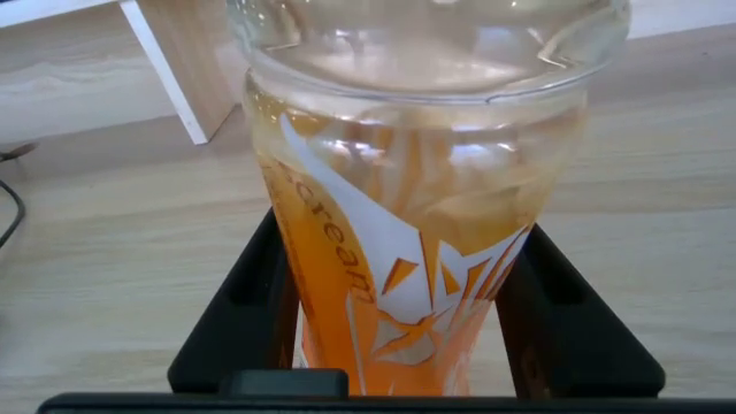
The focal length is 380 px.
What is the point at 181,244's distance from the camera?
0.31m

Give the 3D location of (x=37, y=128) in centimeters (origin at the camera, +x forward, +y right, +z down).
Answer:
(59.1, -51.3, -12.1)

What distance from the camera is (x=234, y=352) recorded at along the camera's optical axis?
0.234 ft

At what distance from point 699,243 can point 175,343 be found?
0.32 meters

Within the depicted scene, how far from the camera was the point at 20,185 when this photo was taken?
473 mm

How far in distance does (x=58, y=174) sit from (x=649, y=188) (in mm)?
625

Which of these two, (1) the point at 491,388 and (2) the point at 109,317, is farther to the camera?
(2) the point at 109,317

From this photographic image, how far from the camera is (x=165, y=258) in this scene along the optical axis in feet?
0.99

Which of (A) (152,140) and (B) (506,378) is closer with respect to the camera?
(B) (506,378)

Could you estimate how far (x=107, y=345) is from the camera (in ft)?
0.80

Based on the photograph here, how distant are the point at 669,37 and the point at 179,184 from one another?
55.3 centimetres

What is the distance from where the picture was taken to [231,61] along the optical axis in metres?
0.48

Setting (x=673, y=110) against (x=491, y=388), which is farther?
(x=673, y=110)

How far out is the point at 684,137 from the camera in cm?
28.6

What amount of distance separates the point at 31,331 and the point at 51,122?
455mm

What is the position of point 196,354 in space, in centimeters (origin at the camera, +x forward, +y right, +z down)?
(7.0, -3.1, 2.8)

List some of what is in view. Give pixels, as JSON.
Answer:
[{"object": "orange bottle", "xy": [401, 240]}]

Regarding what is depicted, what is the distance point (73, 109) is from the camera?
1.845ft
